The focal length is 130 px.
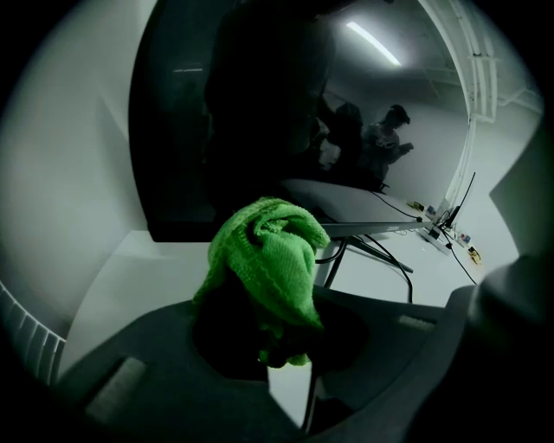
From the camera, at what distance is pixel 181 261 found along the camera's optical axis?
191mm

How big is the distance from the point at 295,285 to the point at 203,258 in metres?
0.197

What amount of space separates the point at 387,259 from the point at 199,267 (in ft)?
1.354

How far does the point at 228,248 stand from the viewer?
80mm

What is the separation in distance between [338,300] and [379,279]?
0.258 meters

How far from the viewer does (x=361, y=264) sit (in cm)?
25.5

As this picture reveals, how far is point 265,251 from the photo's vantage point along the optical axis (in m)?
0.077

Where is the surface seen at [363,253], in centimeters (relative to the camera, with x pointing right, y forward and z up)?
(22.1, 28.6, -8.6)

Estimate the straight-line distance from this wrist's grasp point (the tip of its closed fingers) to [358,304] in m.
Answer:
0.066

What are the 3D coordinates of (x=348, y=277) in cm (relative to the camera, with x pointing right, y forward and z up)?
(13.9, 22.1, -11.1)

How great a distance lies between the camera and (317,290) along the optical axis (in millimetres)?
77

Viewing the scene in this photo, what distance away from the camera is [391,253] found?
0.310m

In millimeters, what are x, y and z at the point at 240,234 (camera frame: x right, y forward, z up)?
(-23, 81, -10)

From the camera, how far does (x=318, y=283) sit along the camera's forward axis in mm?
198

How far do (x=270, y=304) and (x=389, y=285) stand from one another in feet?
0.969

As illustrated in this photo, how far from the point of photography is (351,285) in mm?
206

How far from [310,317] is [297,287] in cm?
2.0

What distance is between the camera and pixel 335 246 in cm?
26.6
